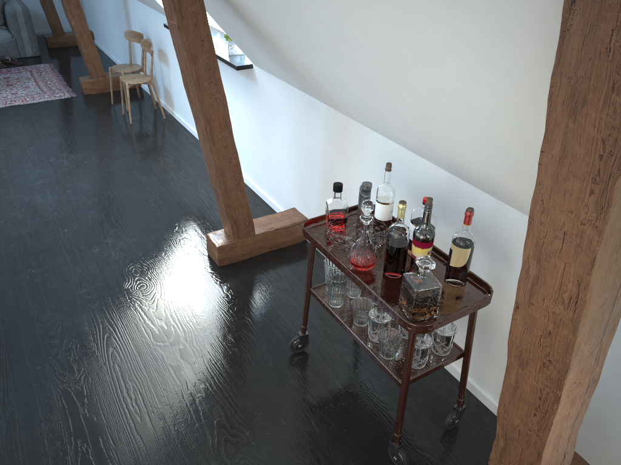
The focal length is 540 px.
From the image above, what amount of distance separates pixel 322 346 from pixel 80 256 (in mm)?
1632

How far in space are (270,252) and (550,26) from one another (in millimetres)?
2550

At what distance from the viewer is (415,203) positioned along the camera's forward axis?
2.44 m

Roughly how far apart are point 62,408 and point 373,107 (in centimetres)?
185

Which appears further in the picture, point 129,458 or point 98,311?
point 98,311

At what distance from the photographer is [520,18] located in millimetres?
981

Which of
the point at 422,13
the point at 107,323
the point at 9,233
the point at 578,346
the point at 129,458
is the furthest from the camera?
the point at 9,233

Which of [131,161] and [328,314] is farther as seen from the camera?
[131,161]

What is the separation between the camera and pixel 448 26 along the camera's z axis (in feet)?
3.95

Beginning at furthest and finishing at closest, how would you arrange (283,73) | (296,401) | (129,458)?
(283,73)
(296,401)
(129,458)

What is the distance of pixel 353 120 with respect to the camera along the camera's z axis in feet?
8.82

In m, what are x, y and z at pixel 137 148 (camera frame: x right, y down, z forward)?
(-1.49, -0.72, 4.63)

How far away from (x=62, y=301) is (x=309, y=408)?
151 cm

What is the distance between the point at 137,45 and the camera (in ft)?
18.9

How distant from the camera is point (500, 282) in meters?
2.12

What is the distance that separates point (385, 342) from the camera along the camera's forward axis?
6.87 feet

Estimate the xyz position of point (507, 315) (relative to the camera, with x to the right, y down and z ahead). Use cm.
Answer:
(78, 33, 214)

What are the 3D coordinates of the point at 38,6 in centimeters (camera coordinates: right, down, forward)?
(-396, -329, 783)

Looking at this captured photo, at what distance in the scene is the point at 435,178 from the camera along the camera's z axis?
2.29 m

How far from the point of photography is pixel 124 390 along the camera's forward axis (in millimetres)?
2417

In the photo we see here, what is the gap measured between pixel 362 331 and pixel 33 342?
1652mm

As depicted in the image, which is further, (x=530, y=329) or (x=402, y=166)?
(x=402, y=166)

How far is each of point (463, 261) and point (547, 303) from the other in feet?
2.69
